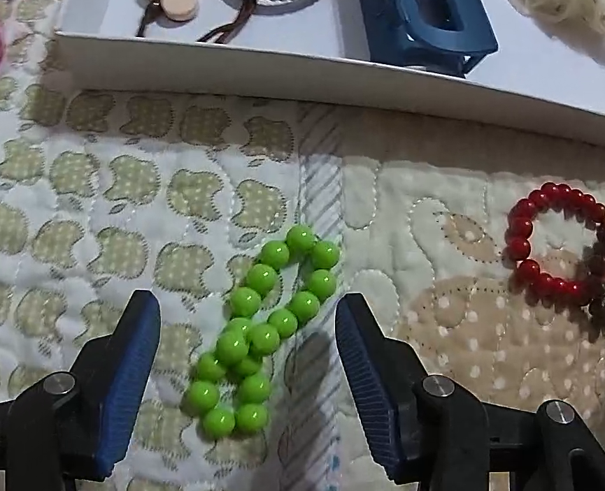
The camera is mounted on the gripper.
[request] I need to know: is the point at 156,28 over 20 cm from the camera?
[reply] no
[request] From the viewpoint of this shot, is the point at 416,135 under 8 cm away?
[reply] no
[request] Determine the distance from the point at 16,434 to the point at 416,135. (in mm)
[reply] 165 mm
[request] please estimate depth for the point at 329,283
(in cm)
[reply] 13.7 cm
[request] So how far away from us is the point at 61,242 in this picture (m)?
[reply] 0.128 m
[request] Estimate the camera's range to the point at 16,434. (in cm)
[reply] 5.9 cm
